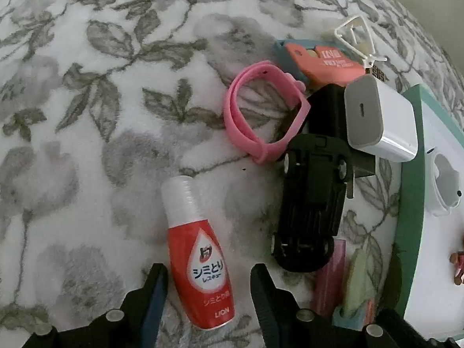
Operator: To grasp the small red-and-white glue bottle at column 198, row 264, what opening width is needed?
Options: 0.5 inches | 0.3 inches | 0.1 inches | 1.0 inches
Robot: 1.0 inches
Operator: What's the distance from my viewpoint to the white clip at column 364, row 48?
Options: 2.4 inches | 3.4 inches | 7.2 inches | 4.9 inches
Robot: 4.9 inches
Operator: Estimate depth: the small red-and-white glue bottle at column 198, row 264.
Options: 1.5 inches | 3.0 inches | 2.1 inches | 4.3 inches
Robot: 4.3 inches
